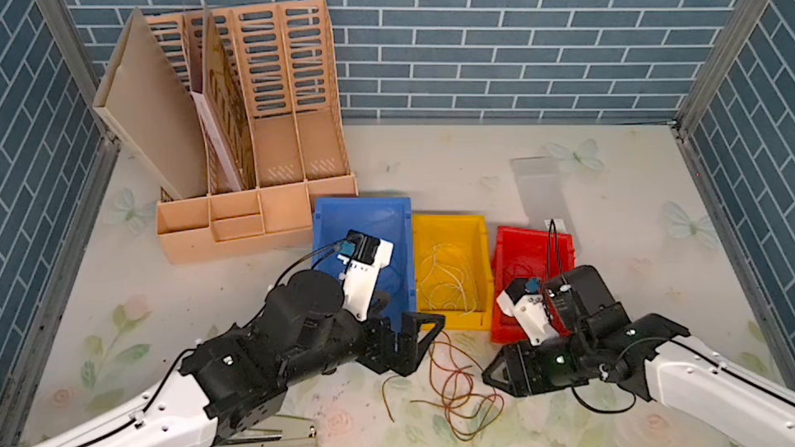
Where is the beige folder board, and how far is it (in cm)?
(142, 90), 99.0 cm
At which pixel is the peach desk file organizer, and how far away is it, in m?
(278, 62), 1.119 m
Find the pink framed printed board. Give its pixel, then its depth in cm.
(217, 104), 90.6 cm
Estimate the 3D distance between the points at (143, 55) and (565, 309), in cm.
77.8
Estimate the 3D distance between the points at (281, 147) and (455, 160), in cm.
34.3
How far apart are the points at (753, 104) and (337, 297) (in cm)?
89.1
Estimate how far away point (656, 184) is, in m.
1.15
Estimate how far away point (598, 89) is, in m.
1.22
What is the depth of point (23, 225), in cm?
97.5
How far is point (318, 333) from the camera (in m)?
0.57
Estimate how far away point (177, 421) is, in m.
0.51
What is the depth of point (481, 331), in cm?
93.9
